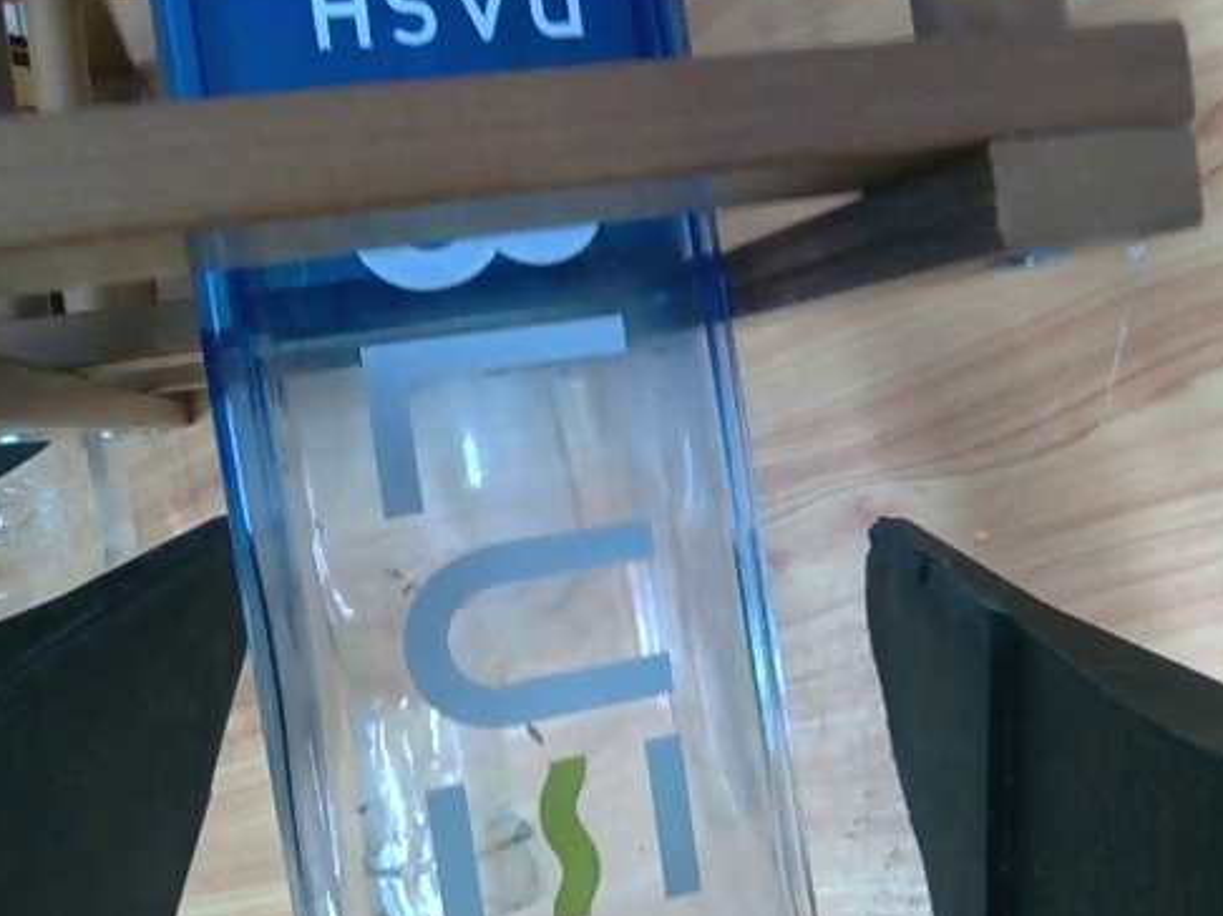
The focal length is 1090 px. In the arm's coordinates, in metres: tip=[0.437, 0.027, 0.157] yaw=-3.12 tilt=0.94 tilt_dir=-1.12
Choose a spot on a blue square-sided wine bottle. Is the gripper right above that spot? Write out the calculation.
Blue square-sided wine bottle: pixel (481, 413)
Going straight down, the gripper lands at: (557, 543)
Offset right in the picture ≈ 0.008 m, after correcting for the viewing angle (in raw pixels, the point is left of the landing spot)
Offset up in the picture ≈ 0.019 m
Picture right, in the arm's axes = (cos(yaw), sin(yaw)) = (cos(-3.12), sin(-3.12)) = (-1.000, -0.022)
Picture up, in the arm's axes = (-sin(yaw), cos(yaw)) = (0.022, -1.000)
Move = offset right · picture right + offset up · picture up = 0.008 · (-1.000, -0.022) + 0.019 · (0.022, -1.000) = (-0.008, -0.019) m
New position = tip + move = (0.437, 0.027) + (-0.008, -0.019) = (0.429, 0.008) m
Length of the move = √((-0.008)² + (-0.019)²) = 0.021 m
Lined up (within 0.02 m)? 0.021 ≥ 0.02, so no
